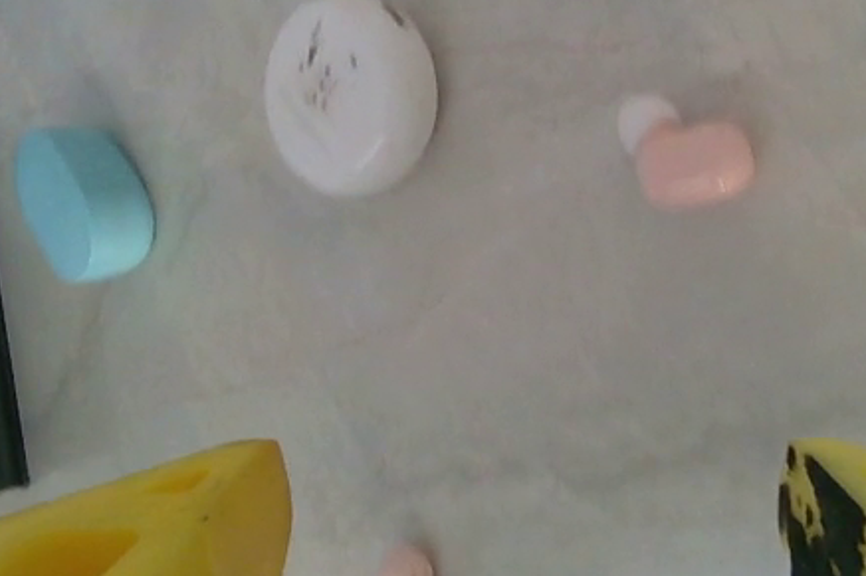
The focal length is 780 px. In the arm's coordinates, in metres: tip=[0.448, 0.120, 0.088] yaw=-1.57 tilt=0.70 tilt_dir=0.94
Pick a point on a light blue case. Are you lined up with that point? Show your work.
Light blue case: at (82, 192)
Spot straight below the gripper: (738, 341)
Error right in the image ≈ -0.208 m
Error up in the image ≈ 0.024 m
Image right, in the arm's axes = (cos(yaw), sin(yaw)) = (cos(-1.57), sin(-1.57)) = (0.001, -1.000)
Image up, in the arm's axes = (-sin(yaw), cos(yaw)) = (1.000, 0.001)
Move = error right × image right + error up × image up = -0.208 × (0.001, -1.000) + 0.024 × (1.000, 0.001) = (0.024, 0.208) m
Target = tip + move = (0.448, 0.120) + (0.024, 0.208) = (0.472, 0.328) m
Distance to move = √(0.024² + 0.208²) = 0.209 m
Lined up (within 0.02 m)? 0.209 ≥ 0.02, so no
